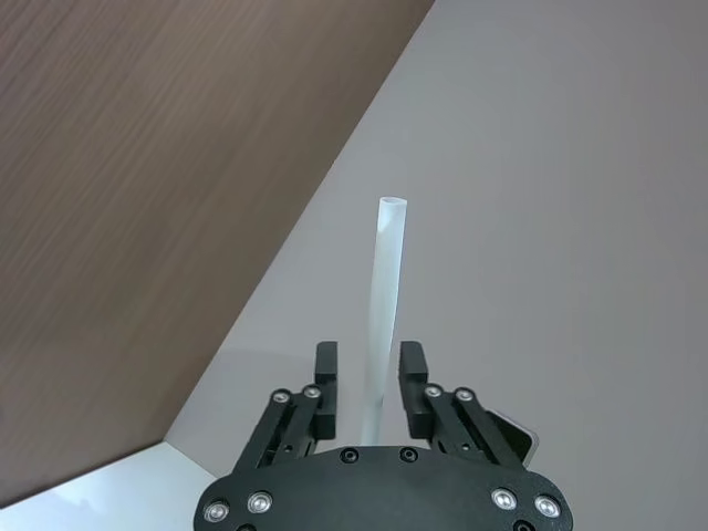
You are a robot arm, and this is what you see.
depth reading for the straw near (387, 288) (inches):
6.0
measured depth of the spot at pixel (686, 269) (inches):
25.5
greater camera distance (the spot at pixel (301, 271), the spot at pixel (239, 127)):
spot at pixel (301, 271)
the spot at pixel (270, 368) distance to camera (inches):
30.9
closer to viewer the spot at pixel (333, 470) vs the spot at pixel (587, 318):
spot at pixel (333, 470)
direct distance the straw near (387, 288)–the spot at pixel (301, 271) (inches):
25.7
